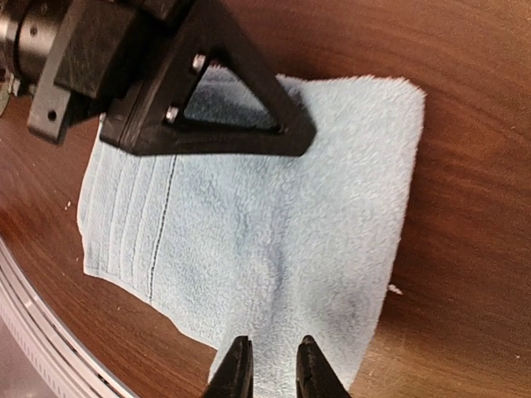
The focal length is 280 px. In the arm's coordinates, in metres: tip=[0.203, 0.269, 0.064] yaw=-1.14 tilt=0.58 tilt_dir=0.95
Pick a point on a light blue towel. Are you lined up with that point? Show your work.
Light blue towel: pixel (270, 249)
Going straight down, the gripper lands at: (298, 316)
Offset right in the picture ~ -0.015 m
Offset up in the picture ~ 0.033 m
Picture right, in the arm's axes = (cos(yaw), sin(yaw)) = (cos(-1.14), sin(-1.14)) = (0.418, -0.909)
Picture up, in the arm's axes = (-sin(yaw), cos(yaw)) = (0.909, 0.418)
Move = offset right * picture right + offset up * picture up = -0.015 * (0.418, -0.909) + 0.033 * (0.909, 0.418) = (0.024, 0.027) m
New position = tip + move = (0.203, 0.269) + (0.024, 0.027) = (0.227, 0.296) m
Distance to move = sqrt(0.024**2 + 0.027**2) = 0.036 m
Lined up (within 0.02 m)? 0.036 >= 0.02, so no
